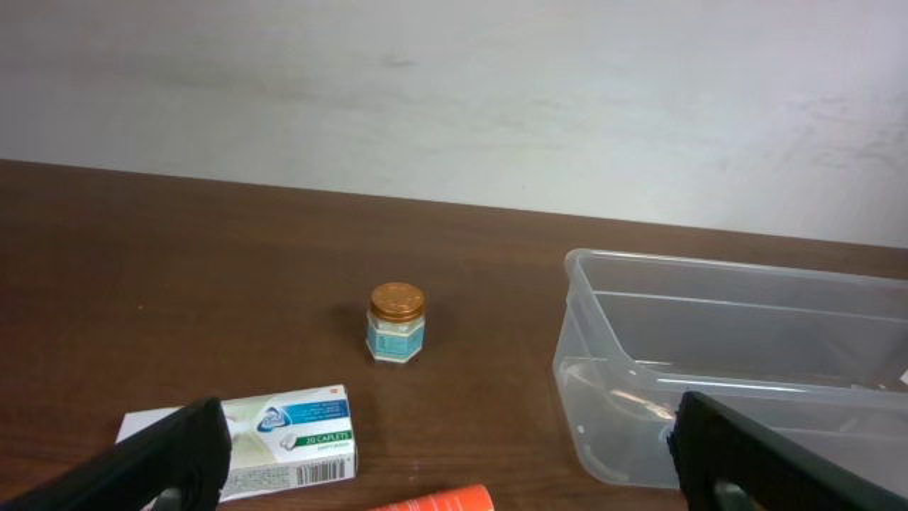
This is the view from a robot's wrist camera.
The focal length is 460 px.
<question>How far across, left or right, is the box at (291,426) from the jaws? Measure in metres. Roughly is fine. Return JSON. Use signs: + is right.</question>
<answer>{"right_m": -0.09}</answer>
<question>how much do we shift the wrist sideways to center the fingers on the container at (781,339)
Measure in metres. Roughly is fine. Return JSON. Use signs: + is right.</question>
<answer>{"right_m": 0.27}</answer>
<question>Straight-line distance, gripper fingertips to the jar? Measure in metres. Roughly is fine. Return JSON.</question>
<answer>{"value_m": 0.25}</answer>
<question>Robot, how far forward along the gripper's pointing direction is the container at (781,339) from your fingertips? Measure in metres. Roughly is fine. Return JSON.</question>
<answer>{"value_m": 0.24}</answer>
